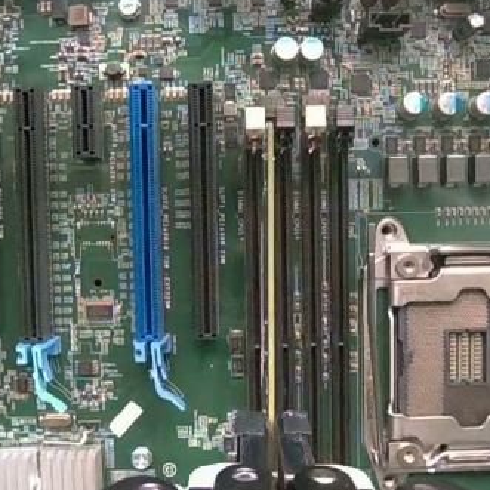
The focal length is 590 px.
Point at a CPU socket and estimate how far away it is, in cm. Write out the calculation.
Pixel: (468, 358)
Edge pixels: (465, 245), (467, 472)
Span in the image = √((467 - 465)² + (472 - 245)²) = 227 px
True span ≈ 8.4 cm
Depth = focal length × true span / span in the image = 590 × 8.4 / 227 = 21.8 cm
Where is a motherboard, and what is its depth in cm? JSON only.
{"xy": [225, 193], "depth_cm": 21.3}
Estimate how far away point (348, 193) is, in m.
0.21
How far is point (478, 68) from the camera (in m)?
0.21
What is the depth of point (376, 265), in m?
0.21
